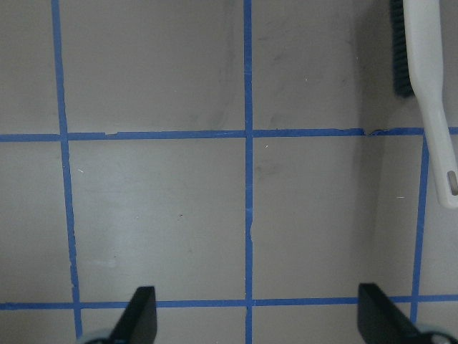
**What left-right and up-down translation of the end effector aligns it with the brush handle at (422, 13), leaving depth alone, in m?**
Along its own axes, the gripper should go toward the brush handle at (422, 13) by 0.204 m right and 0.216 m up.

**From where this photo was taken, how far away is the brush handle at (422, 13), in m?**
Looking through the camera, the brush handle at (422, 13) is about 0.370 m away.

